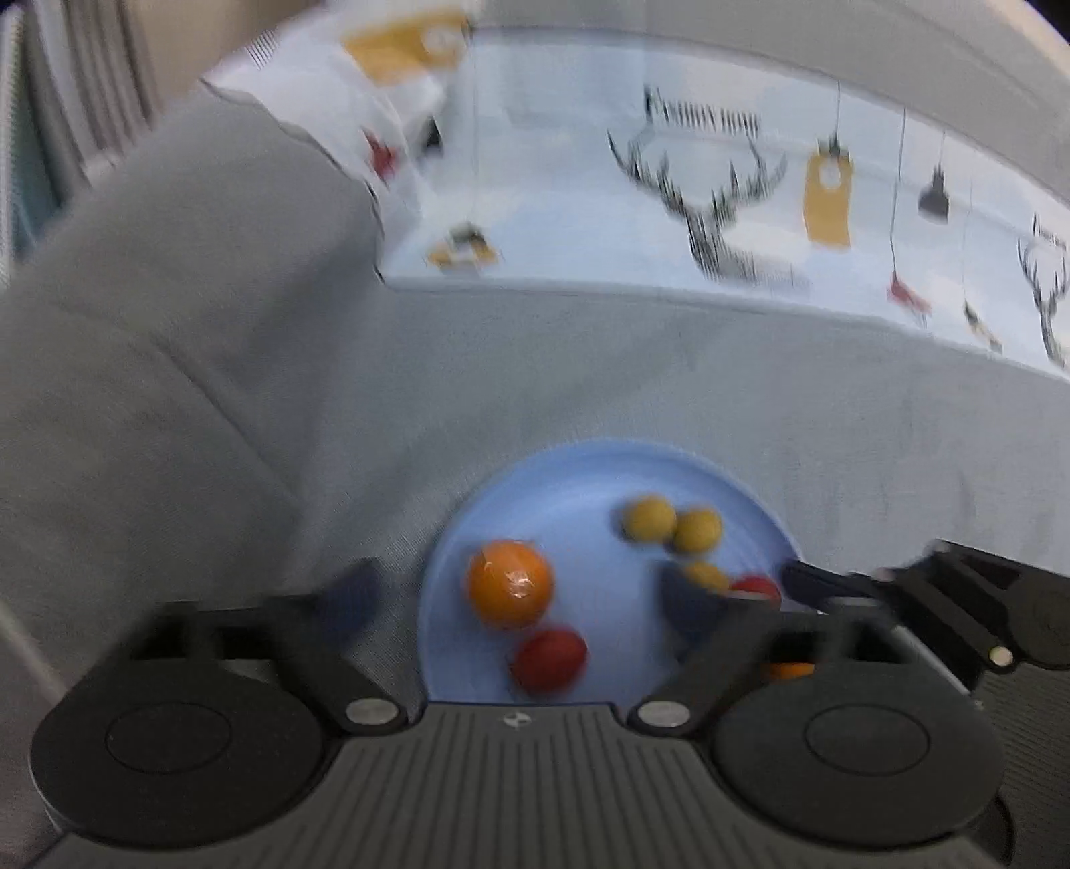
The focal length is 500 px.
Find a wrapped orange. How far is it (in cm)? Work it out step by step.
Pixel: (509, 583)
Edges: (509, 540), (509, 630)
Span in pixels = 630 - 540 = 90 px
Physical span ≈ 3.7 cm
Distance = focal length * physical span / span in pixels = 500 * 3.7 / 90 = 20.6 cm
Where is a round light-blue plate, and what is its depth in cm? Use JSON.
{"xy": [576, 482], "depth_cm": 25.6}
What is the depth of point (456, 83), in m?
0.370
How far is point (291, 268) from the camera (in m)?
0.222
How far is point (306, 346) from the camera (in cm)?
24.6
